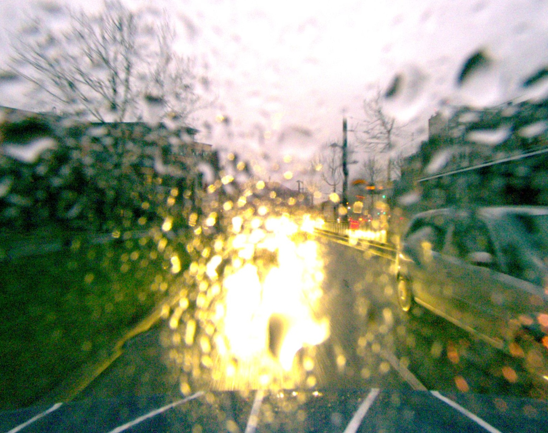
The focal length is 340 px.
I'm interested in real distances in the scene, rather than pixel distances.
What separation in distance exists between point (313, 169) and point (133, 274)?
20955 mm

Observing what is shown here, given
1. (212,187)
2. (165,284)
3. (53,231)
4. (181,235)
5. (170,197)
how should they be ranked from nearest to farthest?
1. (165,284)
2. (212,187)
3. (181,235)
4. (53,231)
5. (170,197)

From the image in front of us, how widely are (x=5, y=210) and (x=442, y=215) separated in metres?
26.2

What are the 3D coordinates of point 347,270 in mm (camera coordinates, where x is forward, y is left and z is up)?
(10471, -2249, -1647)

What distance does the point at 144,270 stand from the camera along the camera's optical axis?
9636mm

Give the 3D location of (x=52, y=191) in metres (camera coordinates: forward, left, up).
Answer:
(27.67, 18.57, 2.04)

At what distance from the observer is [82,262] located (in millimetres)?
10680

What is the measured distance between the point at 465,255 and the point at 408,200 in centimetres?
679

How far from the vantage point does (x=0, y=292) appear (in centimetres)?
639

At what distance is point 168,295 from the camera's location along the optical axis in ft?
22.1

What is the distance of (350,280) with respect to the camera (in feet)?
28.7

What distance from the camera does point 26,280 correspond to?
7674 mm

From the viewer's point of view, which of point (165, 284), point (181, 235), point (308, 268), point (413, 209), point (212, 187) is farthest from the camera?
point (181, 235)

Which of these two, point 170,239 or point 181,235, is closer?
point 170,239

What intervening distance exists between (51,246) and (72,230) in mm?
12011

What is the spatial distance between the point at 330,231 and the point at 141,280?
1998 centimetres

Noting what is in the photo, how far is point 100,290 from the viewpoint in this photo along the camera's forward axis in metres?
7.01

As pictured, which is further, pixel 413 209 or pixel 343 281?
pixel 413 209

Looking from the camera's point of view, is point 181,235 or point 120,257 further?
point 181,235

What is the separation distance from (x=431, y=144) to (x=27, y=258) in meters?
29.3

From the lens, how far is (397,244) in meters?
5.71

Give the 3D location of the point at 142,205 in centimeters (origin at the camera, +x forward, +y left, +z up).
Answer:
(4591, 1812, 153)

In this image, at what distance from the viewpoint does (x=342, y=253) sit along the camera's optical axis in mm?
14869
